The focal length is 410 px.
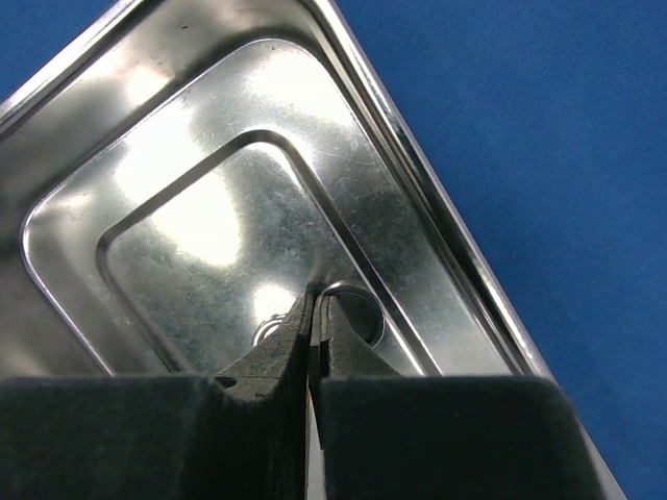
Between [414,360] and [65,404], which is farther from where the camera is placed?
[414,360]

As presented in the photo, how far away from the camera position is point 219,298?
158mm

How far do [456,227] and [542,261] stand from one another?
6.0 centimetres

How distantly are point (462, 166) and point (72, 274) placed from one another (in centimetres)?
15.3

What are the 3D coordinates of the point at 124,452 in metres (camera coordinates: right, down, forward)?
(-0.016, 0.015, 0.030)

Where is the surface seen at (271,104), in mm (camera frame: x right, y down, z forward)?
(-22, -50, 139)

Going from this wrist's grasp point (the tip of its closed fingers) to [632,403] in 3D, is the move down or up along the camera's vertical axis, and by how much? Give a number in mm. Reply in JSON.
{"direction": "down", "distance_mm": 37}

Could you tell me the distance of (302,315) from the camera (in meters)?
0.118

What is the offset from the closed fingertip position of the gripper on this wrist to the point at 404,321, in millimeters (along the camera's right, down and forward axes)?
(33, 8, 3)

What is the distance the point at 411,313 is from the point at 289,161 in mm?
70

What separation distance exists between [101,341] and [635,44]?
218mm

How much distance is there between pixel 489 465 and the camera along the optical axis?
3.0 cm

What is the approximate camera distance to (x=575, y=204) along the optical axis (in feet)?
0.448

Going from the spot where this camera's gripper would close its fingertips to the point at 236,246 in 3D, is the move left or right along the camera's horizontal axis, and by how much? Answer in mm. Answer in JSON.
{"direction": "left", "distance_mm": 30}

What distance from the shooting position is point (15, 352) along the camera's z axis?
0.460 feet

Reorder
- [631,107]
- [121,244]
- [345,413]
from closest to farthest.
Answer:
[345,413]
[631,107]
[121,244]

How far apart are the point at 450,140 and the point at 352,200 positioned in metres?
0.038

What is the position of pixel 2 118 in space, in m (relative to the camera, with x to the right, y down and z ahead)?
(-0.091, -0.036, 0.110)

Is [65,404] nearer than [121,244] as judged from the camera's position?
Yes

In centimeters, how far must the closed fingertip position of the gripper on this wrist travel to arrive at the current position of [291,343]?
5.3

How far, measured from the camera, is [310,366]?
88mm

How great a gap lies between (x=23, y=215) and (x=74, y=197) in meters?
0.022

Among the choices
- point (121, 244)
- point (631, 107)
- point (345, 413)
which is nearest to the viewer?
point (345, 413)

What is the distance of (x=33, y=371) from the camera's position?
0.471 ft

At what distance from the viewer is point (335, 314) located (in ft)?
0.389

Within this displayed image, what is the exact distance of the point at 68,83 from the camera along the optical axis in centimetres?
11.0

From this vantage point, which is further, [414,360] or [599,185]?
[414,360]
